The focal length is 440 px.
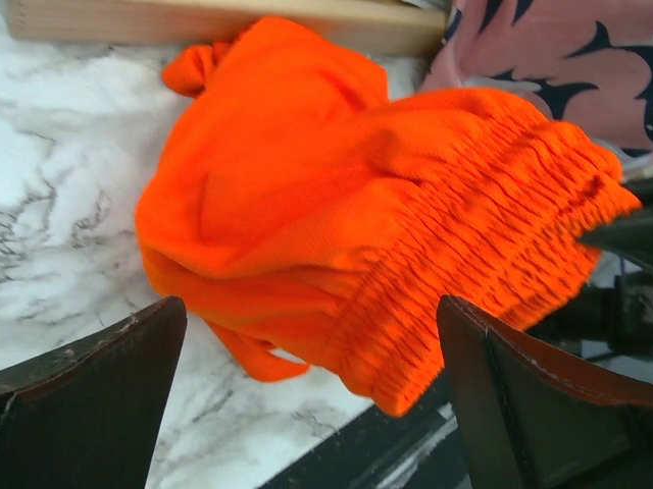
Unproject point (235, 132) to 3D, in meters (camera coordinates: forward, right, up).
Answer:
(0.225, -0.046, 0.056)

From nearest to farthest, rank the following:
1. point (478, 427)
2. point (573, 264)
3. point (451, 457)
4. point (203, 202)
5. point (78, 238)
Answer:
point (478, 427) → point (573, 264) → point (203, 202) → point (78, 238) → point (451, 457)

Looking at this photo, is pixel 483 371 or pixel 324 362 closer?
pixel 483 371

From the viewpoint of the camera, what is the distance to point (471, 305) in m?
0.129

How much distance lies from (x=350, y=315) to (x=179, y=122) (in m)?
0.139

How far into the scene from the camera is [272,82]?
0.784 feet

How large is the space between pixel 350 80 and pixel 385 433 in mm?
278

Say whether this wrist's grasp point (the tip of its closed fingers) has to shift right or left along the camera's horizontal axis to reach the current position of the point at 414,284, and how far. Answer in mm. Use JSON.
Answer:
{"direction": "right", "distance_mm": 42}

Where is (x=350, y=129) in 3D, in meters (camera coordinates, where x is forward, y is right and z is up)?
(0.202, 0.011, 0.052)

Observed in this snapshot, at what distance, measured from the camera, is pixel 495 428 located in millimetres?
98

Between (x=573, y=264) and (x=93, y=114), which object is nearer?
(x=573, y=264)

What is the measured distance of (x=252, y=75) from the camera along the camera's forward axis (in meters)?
0.236

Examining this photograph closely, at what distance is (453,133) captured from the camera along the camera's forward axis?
186mm

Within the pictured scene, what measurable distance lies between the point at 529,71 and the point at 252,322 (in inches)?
11.81

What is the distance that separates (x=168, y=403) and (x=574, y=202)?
0.246m

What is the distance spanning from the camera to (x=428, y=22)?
0.347m

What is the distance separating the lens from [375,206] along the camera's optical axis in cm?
18.7

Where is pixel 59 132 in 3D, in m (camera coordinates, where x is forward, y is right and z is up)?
(0.244, -0.147, 0.061)

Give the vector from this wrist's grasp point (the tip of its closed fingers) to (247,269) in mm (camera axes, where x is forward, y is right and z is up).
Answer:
(53, -31, 9)

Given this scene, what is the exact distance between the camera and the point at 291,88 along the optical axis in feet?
0.798

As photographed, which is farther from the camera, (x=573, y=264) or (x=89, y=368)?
(x=573, y=264)

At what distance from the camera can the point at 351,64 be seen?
0.929 feet

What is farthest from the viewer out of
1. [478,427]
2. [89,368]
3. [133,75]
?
[133,75]

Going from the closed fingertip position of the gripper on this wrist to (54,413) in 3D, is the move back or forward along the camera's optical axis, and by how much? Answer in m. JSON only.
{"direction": "back", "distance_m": 0.072}

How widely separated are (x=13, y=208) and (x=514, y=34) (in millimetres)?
342

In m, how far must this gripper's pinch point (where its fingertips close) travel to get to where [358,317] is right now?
0.054

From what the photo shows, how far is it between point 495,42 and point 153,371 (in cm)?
33.9
